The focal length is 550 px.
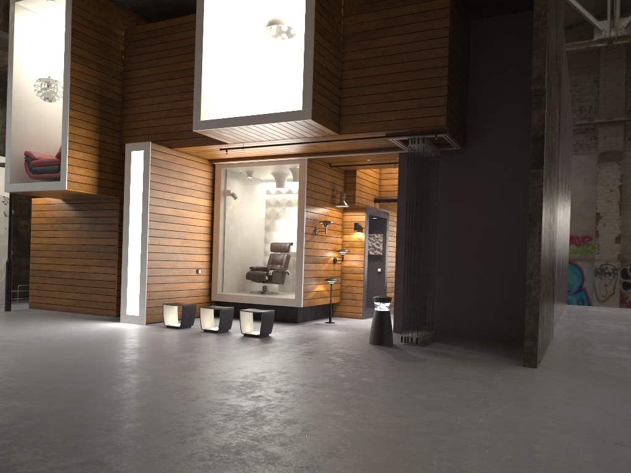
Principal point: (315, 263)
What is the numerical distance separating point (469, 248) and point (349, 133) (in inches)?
103

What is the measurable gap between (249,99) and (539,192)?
5.13m

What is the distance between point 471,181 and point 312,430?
6013mm

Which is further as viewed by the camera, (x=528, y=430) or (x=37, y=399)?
(x=37, y=399)

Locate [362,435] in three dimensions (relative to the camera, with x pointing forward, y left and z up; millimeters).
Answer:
(3687, -318, -1162)

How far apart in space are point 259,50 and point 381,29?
255 cm

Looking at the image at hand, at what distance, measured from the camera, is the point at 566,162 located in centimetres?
1351

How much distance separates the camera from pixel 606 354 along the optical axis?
7574 millimetres

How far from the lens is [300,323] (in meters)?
10.1

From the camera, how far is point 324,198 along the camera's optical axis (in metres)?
10.5

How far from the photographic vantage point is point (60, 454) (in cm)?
317

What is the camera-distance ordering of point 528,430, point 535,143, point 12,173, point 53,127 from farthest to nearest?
point 53,127 > point 12,173 > point 535,143 > point 528,430

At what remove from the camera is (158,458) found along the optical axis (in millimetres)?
3154

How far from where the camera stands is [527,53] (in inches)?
327

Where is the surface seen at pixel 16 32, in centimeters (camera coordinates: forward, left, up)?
(976, 535, 413)

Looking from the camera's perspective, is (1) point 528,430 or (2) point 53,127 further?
(2) point 53,127

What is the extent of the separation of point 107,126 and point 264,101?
9.45 feet

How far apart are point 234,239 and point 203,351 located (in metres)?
4.62

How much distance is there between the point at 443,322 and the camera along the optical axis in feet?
29.0

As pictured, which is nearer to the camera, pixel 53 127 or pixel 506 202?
pixel 506 202

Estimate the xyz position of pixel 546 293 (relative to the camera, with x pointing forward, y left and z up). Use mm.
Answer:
(7374, -3118, -401)

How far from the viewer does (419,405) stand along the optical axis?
14.8ft

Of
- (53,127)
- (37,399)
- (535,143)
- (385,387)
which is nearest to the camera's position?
(37,399)
